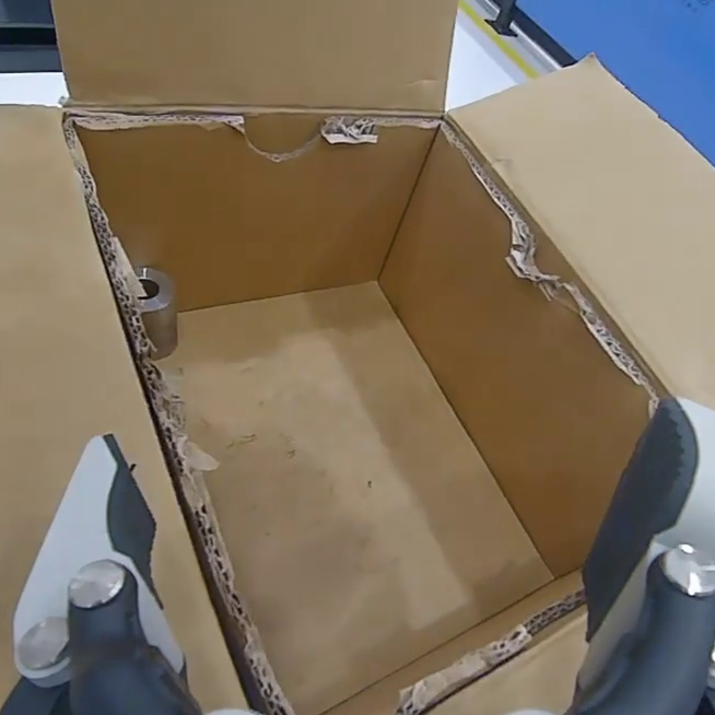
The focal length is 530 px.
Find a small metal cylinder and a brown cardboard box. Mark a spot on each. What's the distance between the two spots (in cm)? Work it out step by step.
Small metal cylinder: pixel (165, 300), depth ~ 33.8 cm
Brown cardboard box: pixel (433, 324), depth ~ 42.4 cm
Difference in the image plane ~ 17.6 cm
Depth difference = 42.4 - 33.8 = 8.6 cm
Straight-line distance = sqrt(difference in the image plane**2 + depth difference**2) = sqrt(17.6**2 + 8.6**2) = 19.6 cm
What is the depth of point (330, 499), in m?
0.349
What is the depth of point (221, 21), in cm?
25.9
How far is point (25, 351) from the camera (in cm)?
17.8
